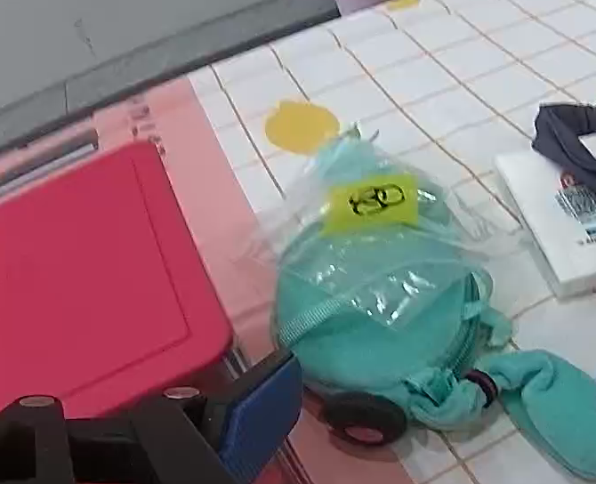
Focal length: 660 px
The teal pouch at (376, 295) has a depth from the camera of 26.0 centimeters.
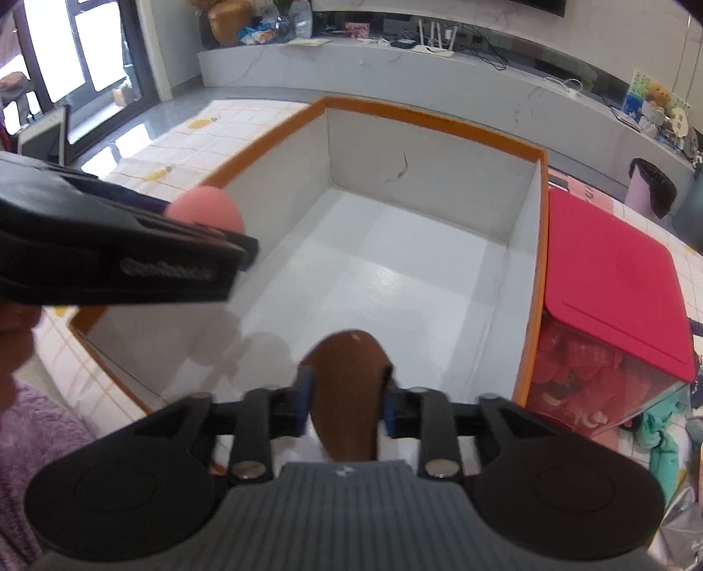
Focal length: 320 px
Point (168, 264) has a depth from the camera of 8.1 centimeters.
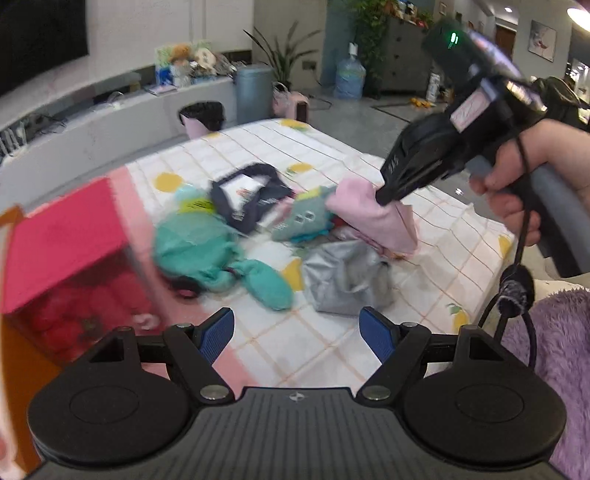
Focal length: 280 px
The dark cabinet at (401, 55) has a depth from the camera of 220.9 centimeters.
